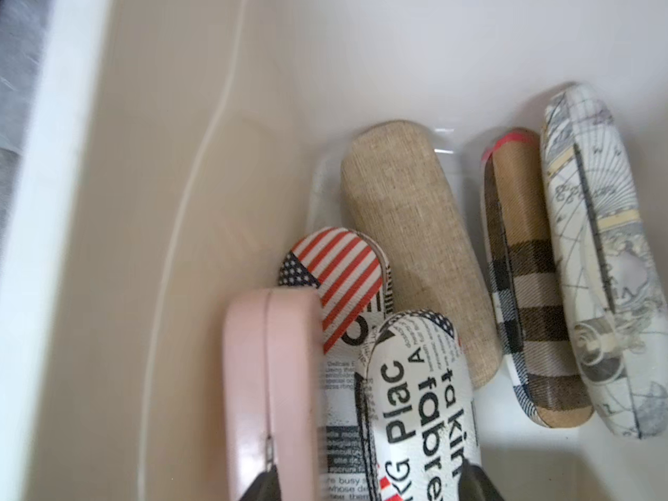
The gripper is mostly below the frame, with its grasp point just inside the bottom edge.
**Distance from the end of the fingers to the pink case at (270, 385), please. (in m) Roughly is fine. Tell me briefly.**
I estimate 0.04 metres.

